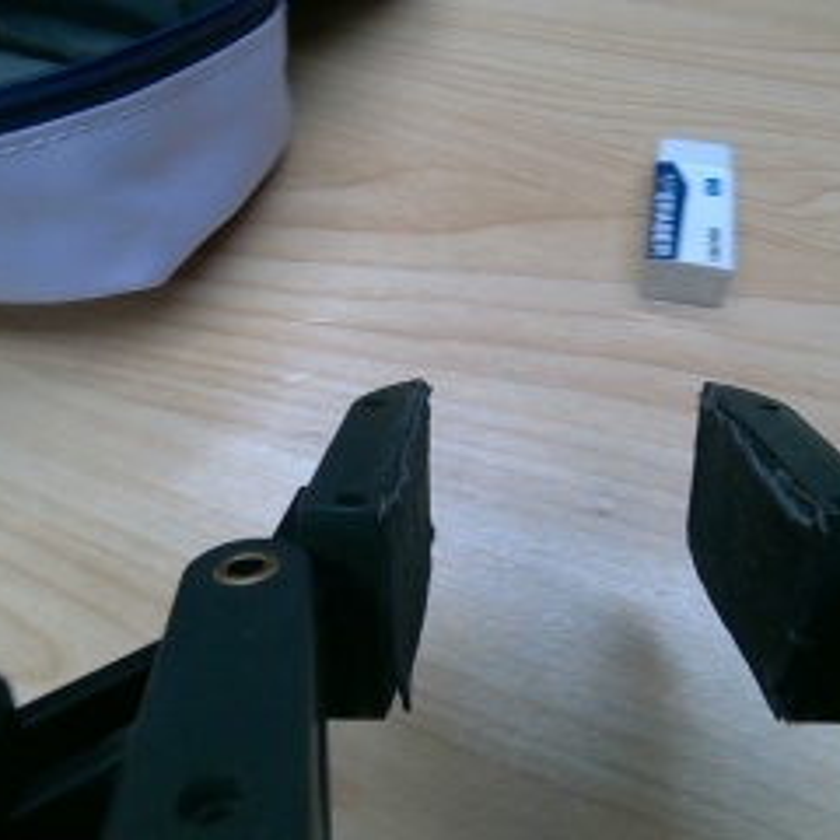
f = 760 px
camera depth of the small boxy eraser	0.156 m.
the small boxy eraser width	0.017 m.
